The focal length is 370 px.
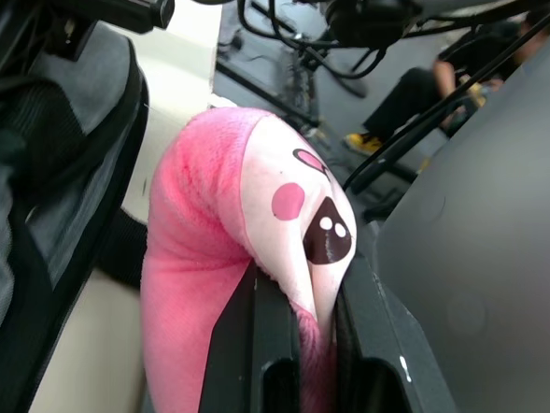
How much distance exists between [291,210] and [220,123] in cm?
3.1

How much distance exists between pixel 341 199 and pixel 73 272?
0.400 feet

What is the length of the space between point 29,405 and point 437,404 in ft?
0.412

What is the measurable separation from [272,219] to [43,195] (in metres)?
0.123

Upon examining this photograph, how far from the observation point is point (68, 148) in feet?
0.500

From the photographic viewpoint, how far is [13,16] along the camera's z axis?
11.7 centimetres

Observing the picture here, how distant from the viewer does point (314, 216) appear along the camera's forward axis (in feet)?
0.233

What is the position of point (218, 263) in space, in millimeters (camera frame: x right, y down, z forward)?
(-14, 14, 91)

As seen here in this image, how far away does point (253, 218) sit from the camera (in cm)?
7.1

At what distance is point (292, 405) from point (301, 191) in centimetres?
3.7

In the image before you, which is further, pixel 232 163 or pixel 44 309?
pixel 44 309

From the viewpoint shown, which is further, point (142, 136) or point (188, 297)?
point (142, 136)

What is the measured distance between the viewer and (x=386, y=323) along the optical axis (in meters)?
0.063

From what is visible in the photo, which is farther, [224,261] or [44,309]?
[44,309]

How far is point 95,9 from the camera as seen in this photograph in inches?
4.94

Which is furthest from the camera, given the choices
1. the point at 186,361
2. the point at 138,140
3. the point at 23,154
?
the point at 138,140

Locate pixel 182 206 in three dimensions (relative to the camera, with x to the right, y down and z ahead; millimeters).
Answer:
(-22, 0, 88)

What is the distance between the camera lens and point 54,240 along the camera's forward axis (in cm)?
14.6

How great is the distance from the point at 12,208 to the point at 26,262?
0.021m

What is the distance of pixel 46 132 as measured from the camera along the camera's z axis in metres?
0.134

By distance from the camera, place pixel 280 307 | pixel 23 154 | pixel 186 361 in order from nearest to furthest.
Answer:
pixel 280 307 → pixel 186 361 → pixel 23 154

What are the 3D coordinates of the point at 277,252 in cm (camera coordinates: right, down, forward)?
(0.0, 0.9, 6.8)

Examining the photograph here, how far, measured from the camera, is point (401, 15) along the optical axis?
249 mm
